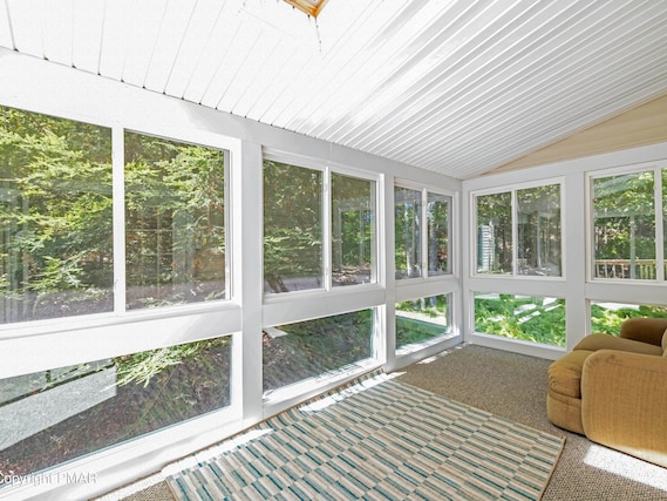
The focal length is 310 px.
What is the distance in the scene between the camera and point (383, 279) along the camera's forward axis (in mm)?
3547

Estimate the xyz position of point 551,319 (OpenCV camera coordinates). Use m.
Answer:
(2.69, 0.86, 3.94)

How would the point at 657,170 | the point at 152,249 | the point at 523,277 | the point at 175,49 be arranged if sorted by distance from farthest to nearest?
the point at 523,277 > the point at 657,170 > the point at 152,249 > the point at 175,49

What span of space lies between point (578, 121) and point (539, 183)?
80cm

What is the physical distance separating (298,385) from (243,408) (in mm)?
600

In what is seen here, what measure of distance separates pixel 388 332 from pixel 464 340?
1751 mm

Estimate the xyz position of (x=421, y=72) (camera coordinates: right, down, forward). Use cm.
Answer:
(60, -123, 218)

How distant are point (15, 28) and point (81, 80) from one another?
1.08ft

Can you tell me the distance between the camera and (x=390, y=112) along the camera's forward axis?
8.64 ft

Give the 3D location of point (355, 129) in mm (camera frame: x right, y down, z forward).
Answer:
(196, -1097, 2834)

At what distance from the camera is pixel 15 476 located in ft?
5.27

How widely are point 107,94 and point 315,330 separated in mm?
2385

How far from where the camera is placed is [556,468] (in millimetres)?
1994

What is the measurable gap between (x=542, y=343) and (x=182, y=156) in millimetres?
4509

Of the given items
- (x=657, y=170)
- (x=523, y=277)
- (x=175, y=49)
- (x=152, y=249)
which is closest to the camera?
(x=175, y=49)

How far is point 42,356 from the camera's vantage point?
1626 mm

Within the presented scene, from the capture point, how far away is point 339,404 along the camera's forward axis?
9.17 feet

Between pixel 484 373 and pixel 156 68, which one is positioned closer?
pixel 156 68

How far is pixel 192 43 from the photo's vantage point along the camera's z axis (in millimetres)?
1634

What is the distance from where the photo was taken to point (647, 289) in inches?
131

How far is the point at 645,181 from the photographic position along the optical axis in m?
3.36

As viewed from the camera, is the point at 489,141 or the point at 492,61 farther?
the point at 489,141
